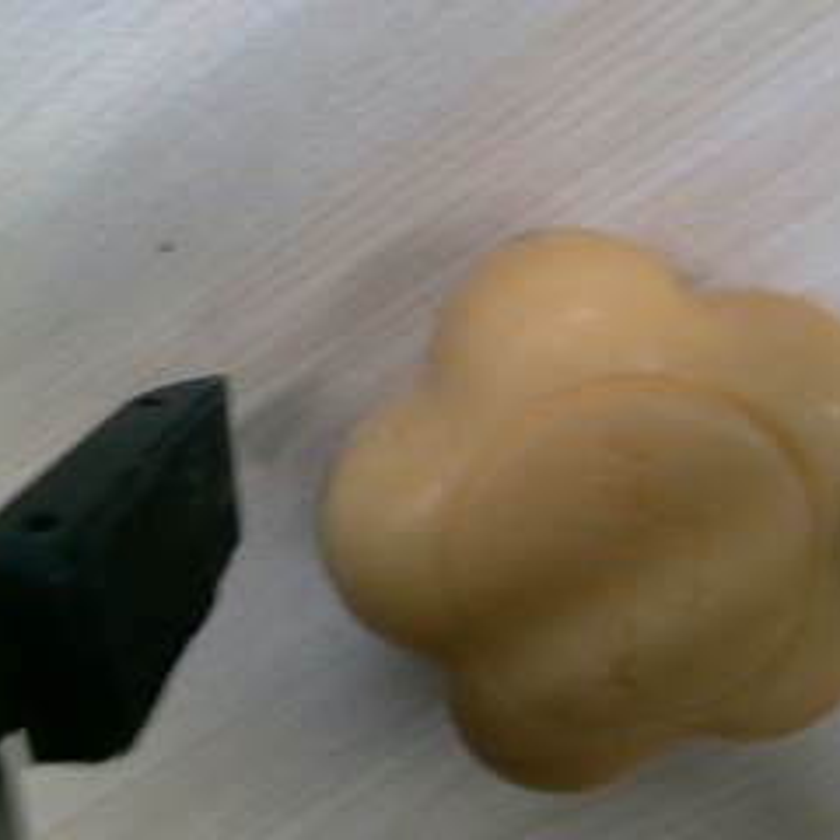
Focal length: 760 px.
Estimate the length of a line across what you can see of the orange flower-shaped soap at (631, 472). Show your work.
Actual span ≈ 5.8 cm
Edges: (529, 785), (690, 293)
Span in the image = √((690 - 529)² + (785 - 293)²) = 518 px
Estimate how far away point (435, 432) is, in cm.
7.8
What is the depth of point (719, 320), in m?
0.078
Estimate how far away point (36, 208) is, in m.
0.103
